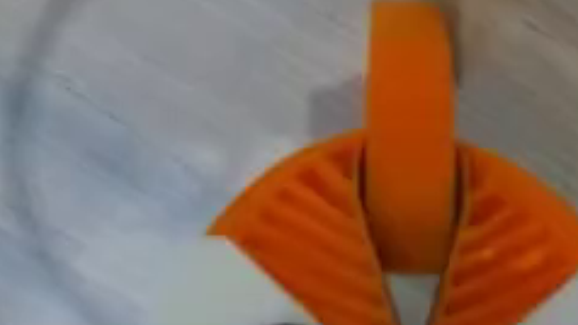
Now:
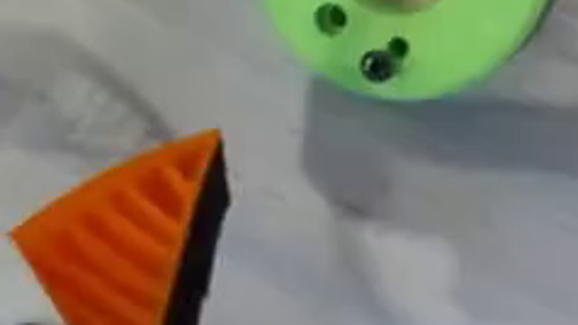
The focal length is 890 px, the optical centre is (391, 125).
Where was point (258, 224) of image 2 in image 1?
out of view
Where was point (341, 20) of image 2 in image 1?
out of view
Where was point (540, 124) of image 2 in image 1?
out of view
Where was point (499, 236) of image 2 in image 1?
out of view
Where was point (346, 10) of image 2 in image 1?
out of view
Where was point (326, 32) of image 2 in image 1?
out of view
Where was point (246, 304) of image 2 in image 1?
out of view
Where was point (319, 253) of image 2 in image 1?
out of view
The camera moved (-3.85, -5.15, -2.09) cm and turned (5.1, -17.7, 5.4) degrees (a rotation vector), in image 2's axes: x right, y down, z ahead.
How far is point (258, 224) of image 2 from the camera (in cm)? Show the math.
Same point in image 1: out of view, so can't triangulate
Depth by eye ≈ 30.7 cm
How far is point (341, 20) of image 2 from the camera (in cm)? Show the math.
Same point in image 1: out of view, so can't triangulate
Depth by eye ≈ 26.9 cm
